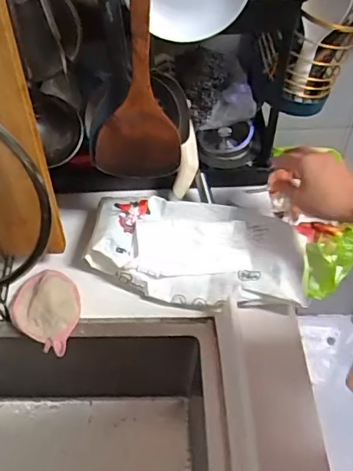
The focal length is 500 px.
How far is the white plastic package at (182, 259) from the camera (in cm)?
65.9
